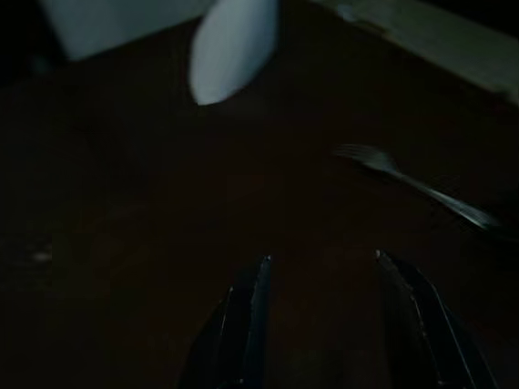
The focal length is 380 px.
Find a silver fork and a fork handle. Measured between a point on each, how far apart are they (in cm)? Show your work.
Silver fork: pixel (371, 157), depth ≈ 34.0 cm
Fork handle: pixel (476, 216), depth ≈ 28.9 cm
Offset in the image plane ≈ 8.9 cm
Depth offset = 34.0 − 28.9 = 5.1 cm
Straight-line distance = √(offset in the image plane² + depth offset²) = √(8.9² + 5.1²) = 10.3 cm
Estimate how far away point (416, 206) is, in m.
0.301
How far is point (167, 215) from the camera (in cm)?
30.2
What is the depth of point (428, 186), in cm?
31.5
